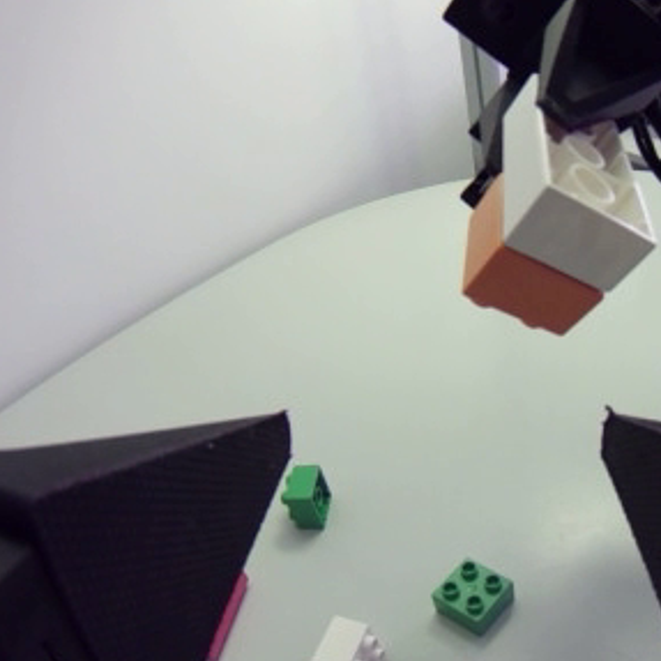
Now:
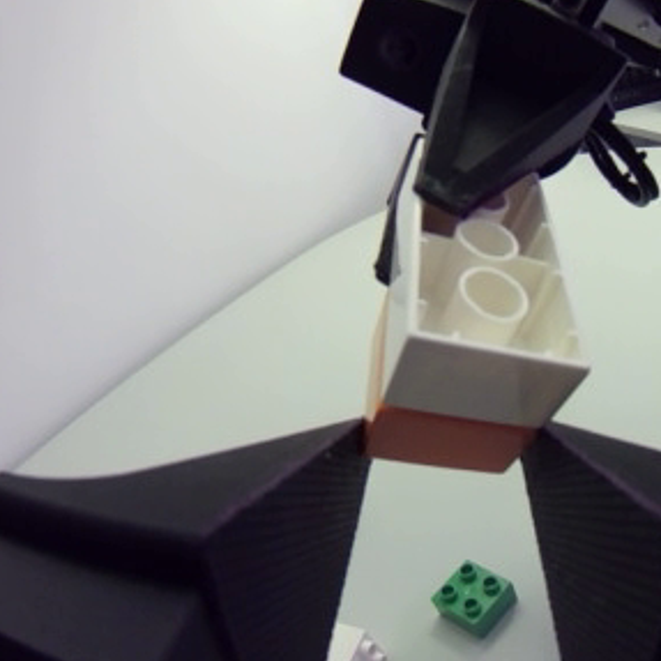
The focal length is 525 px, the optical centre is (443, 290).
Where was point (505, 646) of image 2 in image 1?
[501, 645]
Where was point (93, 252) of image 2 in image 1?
[75, 212]
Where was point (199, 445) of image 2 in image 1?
[174, 423]
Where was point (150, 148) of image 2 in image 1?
[144, 113]
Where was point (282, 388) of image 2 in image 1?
[262, 371]
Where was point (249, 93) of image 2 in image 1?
[249, 69]
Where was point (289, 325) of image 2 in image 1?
[269, 309]
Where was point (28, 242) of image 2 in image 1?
[11, 195]
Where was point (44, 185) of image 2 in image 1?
[34, 137]
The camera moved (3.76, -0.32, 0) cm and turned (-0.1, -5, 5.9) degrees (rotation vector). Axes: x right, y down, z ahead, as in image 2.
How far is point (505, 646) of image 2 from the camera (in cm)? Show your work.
Same point in image 1: (501, 645)
Lens distortion: too large to triangulate
Depth by eye: about 22.2 cm
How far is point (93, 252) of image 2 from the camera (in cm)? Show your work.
Same point in image 1: (75, 212)
Lens distortion: too large to triangulate
Depth by eye: about 60.8 cm
